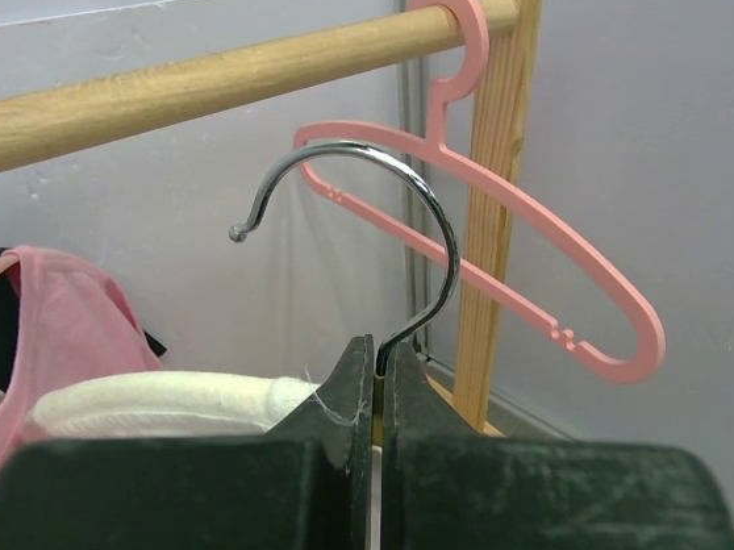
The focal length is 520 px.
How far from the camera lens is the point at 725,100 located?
17.90 inches

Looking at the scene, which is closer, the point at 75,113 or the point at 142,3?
the point at 75,113

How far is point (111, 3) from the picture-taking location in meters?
0.428

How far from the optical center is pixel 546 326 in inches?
15.13

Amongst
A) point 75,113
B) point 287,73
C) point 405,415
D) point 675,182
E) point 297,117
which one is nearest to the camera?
point 405,415

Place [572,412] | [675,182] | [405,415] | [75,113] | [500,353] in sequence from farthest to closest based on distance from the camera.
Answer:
[500,353] > [572,412] > [675,182] > [75,113] > [405,415]

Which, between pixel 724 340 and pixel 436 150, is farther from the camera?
pixel 724 340

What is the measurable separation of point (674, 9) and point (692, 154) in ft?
0.435

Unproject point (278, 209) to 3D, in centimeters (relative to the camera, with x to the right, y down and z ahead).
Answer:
(-10.4, -7.6, 61.4)

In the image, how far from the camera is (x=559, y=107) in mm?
569

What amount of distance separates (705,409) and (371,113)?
1.799 feet

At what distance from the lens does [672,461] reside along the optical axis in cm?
3.3

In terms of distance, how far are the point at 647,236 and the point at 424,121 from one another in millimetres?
322

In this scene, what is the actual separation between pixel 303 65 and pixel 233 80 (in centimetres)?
4.2

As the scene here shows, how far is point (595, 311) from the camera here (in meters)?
0.649

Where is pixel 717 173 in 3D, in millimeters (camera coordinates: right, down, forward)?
(337, -98, 483)

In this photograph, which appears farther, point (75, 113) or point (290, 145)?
point (290, 145)

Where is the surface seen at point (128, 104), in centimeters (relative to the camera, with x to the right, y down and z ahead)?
(-10.9, -7.8, 24.0)

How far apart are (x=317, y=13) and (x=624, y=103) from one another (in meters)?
0.334

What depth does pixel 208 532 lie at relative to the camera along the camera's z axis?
0.030 m

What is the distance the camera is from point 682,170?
0.505 metres

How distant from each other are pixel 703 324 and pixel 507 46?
39.0 cm

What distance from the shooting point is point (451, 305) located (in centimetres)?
84.5
